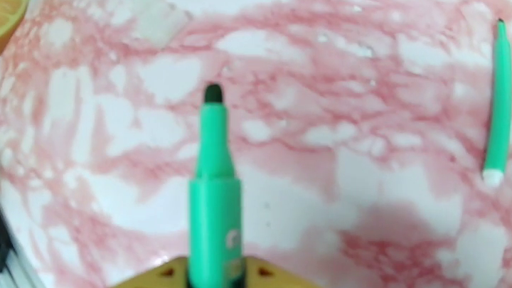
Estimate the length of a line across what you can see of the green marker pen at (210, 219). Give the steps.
True size ≈ 1.4 cm
Opposite edges: (190, 219), (241, 219)
Size in pixels = 241 − 190 = 51 px
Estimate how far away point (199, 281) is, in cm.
7.3
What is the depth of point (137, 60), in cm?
24.2
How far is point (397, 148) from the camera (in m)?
0.141
